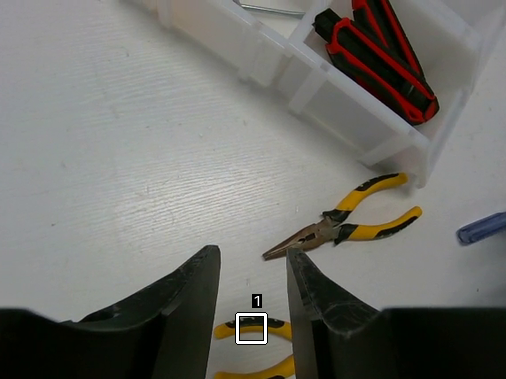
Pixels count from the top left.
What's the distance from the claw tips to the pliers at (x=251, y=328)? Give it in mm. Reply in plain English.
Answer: The pliers at (x=251, y=328) is 169 mm away.
